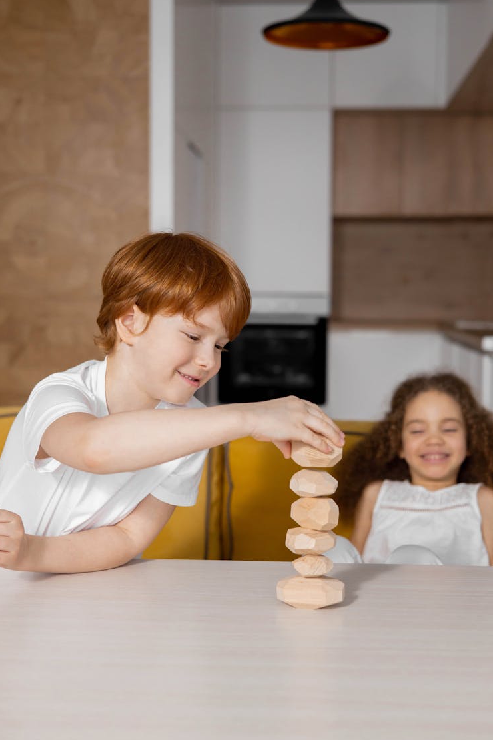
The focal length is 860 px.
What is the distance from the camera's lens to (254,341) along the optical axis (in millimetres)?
4266

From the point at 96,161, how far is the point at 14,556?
8.33ft

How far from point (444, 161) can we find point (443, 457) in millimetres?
3269

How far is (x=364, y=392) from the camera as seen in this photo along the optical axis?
434 centimetres

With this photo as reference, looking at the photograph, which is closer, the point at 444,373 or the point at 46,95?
the point at 444,373

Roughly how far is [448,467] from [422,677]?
974 millimetres

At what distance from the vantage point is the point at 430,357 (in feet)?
14.0

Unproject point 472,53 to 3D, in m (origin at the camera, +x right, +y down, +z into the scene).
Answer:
(0.91, -1.27, 3.44)

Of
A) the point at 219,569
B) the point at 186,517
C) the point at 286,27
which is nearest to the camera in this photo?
the point at 219,569

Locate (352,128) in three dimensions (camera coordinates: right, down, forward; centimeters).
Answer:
(55, -125, 445)

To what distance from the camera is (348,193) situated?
177 inches

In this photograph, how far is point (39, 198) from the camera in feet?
10.4

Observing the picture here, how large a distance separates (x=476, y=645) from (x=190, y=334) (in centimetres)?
44

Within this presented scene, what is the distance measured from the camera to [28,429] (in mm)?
897

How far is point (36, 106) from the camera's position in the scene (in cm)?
314

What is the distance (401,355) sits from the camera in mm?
4296

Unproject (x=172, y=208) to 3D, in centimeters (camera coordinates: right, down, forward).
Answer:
(-27, -59, 311)

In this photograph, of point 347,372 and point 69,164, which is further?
point 347,372

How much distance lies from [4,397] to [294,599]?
2.66m

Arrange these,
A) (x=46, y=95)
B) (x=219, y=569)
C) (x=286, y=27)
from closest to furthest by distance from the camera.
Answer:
(x=219, y=569), (x=286, y=27), (x=46, y=95)

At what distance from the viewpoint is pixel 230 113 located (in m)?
4.33

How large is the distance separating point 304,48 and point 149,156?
2.25 feet

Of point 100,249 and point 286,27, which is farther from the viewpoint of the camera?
point 100,249
